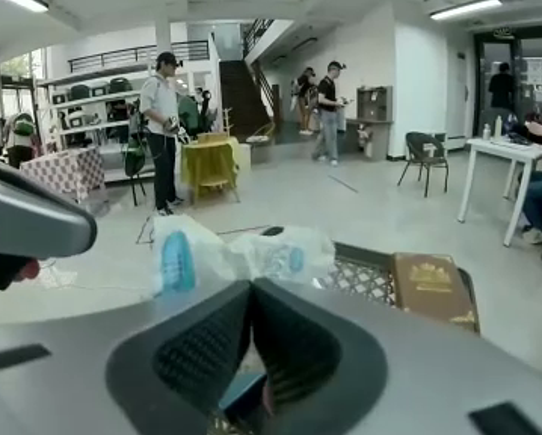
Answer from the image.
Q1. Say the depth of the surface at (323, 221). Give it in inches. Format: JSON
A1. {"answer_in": 84.8}

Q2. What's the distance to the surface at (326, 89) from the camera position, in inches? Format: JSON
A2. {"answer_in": 126.2}

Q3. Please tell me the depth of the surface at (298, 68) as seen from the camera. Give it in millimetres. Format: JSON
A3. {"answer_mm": 5598}

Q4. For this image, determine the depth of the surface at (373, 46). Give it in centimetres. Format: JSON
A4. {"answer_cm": 322.0}

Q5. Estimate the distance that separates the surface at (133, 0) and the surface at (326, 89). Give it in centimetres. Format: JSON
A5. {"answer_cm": 336.2}

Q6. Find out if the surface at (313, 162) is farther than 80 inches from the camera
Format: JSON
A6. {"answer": true}

